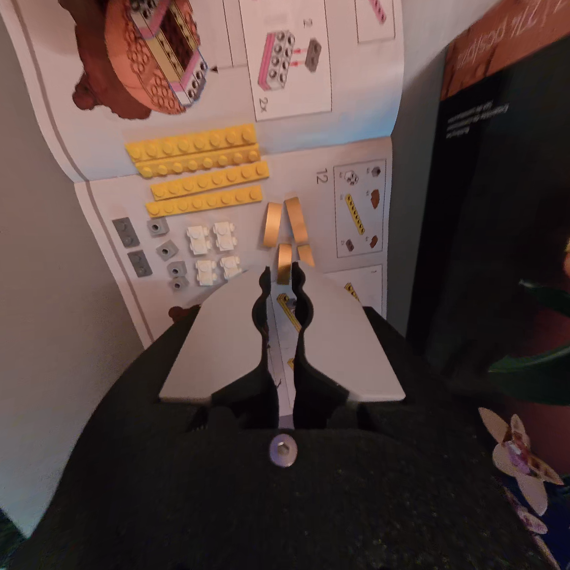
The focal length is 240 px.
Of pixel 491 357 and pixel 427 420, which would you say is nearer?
pixel 427 420

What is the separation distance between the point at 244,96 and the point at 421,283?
5.87 inches

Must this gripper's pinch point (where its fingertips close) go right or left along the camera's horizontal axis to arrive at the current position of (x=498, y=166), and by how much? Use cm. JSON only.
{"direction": "right", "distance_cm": 9.0}

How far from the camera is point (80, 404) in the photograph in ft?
0.605

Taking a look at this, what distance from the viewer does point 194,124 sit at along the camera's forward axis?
0.118m

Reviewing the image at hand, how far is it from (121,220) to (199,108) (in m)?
0.073

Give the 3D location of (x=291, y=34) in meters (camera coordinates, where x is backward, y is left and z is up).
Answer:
(-0.110, -0.003, 0.115)

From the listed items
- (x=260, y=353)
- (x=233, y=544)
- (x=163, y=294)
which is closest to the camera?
(x=233, y=544)

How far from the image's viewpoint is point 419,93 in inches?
5.00

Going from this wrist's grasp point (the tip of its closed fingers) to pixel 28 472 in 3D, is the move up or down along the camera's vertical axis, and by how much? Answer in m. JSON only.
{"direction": "down", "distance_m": 0.171}

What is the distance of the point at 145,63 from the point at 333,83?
3.46 inches

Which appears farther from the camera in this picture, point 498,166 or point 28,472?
point 28,472

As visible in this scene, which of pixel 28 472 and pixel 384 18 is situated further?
pixel 28 472

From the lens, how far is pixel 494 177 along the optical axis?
0.102m

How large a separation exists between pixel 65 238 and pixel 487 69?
0.742ft

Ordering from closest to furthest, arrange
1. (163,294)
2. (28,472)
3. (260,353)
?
(260,353) → (163,294) → (28,472)

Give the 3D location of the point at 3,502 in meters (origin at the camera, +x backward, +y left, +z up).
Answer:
(-0.216, 0.254, -0.196)

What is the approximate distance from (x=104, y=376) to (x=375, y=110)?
9.64 inches

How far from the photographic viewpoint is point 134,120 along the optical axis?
11.7 centimetres

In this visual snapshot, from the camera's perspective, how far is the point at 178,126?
0.387 feet

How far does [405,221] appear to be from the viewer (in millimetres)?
152

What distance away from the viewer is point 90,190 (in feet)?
0.431

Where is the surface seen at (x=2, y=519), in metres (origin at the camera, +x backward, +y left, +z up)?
(-0.239, 0.283, -0.234)

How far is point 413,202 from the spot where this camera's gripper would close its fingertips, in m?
0.091

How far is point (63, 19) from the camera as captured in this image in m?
0.106

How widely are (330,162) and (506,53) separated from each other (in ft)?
0.250

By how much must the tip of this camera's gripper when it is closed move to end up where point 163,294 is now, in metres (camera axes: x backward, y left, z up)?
(-0.014, 0.078, -0.016)
